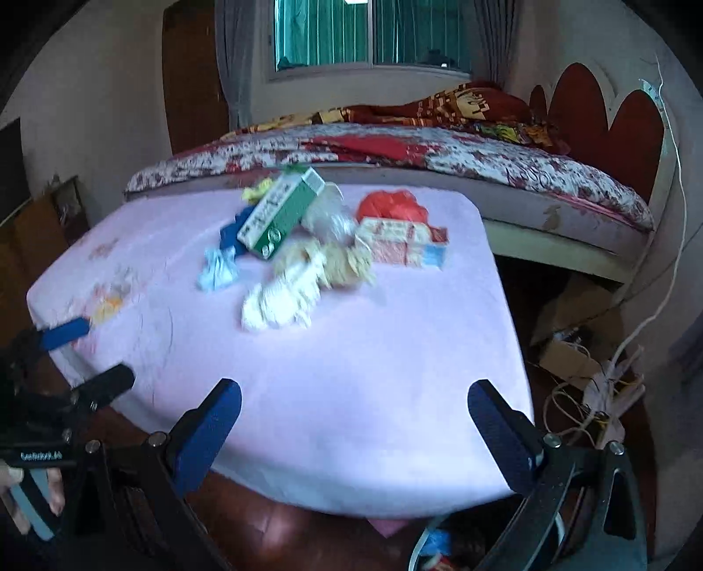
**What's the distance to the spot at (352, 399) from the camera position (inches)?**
Maybe 7.5 in.

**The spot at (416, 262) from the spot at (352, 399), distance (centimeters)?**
About 18.5 cm apart.

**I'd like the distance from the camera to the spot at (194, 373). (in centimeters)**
Somewhere near 20.8 cm.

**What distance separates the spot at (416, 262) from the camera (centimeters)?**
The camera is 31.0 cm from the spot at (416, 262).

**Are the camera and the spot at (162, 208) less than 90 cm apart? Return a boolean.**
True

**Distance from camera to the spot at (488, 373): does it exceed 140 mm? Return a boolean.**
True

